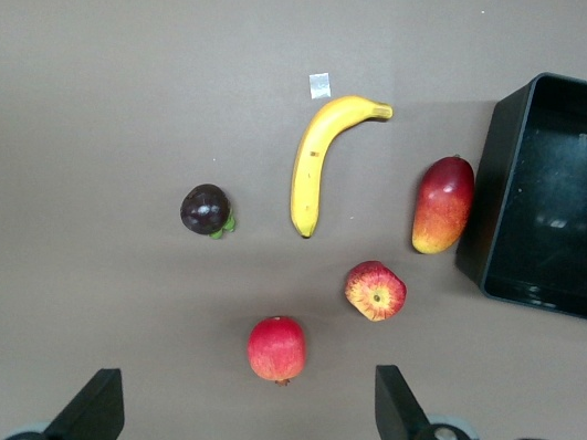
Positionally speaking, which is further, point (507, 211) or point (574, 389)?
point (574, 389)

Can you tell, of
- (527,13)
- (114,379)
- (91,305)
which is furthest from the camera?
(91,305)

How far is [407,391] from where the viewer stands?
0.131m

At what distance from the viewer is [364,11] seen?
52.0 cm

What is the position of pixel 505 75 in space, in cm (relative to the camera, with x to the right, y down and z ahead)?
(26.1, -17.7, 53.0)

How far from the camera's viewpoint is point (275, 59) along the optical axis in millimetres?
529

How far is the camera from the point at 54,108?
1.769 feet

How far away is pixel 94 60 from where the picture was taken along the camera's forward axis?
1.739 feet

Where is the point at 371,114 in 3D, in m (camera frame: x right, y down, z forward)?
(0.092, -0.124, 0.506)

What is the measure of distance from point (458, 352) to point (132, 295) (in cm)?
44.8

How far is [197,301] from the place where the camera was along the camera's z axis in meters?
0.578

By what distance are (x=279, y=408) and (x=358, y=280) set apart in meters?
0.231

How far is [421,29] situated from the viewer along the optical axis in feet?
1.716

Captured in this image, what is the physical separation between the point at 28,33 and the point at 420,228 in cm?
54.8

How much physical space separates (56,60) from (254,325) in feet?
1.412

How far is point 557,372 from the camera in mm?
587

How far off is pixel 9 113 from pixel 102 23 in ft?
0.558

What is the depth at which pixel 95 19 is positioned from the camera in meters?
0.523

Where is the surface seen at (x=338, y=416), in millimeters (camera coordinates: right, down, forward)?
(63, 274, 601)

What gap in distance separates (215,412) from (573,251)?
1.729 feet

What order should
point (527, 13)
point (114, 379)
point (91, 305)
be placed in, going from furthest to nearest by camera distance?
point (91, 305) > point (527, 13) > point (114, 379)

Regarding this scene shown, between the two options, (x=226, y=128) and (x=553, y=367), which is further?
(x=553, y=367)

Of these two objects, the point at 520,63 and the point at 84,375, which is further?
the point at 84,375
